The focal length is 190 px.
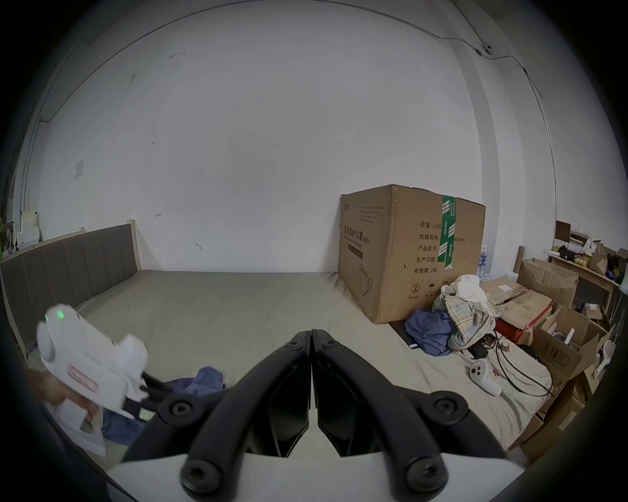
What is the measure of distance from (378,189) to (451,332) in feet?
1.802

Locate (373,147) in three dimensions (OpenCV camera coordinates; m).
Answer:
(0.390, -0.688, 1.071)

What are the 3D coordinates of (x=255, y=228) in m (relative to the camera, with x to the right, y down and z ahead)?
(-0.360, -0.142, 1.106)

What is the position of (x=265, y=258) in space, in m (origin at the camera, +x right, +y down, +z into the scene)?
(-0.312, 0.043, 1.155)

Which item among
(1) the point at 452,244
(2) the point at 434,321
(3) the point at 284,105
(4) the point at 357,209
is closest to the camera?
(2) the point at 434,321

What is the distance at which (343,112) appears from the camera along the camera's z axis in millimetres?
992

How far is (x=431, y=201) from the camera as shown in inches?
21.65

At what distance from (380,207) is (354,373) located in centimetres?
62.5

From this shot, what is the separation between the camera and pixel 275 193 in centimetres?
107.6

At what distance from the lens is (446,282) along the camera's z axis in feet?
2.075

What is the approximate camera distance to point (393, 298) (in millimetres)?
619

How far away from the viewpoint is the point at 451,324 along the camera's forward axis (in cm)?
45.5

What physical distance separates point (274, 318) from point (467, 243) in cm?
84.2

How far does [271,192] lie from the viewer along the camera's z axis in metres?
1.072

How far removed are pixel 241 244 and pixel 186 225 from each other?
412 millimetres

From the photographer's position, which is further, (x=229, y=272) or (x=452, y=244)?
(x=229, y=272)

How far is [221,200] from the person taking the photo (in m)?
1.039

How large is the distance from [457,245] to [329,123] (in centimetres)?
100.9

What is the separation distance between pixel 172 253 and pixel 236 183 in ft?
2.219

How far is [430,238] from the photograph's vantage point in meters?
0.579

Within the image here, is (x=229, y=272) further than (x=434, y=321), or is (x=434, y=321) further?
(x=229, y=272)

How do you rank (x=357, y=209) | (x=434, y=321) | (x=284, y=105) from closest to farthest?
(x=434, y=321) → (x=357, y=209) → (x=284, y=105)

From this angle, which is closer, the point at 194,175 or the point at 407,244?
the point at 407,244
